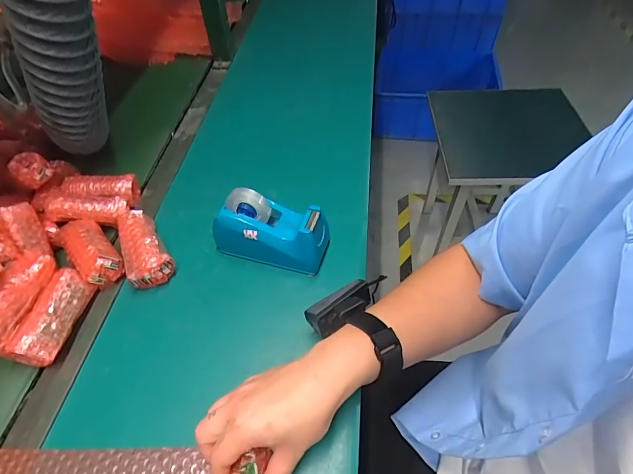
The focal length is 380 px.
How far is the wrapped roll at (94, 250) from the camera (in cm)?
48.5
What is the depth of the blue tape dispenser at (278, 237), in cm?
47.1
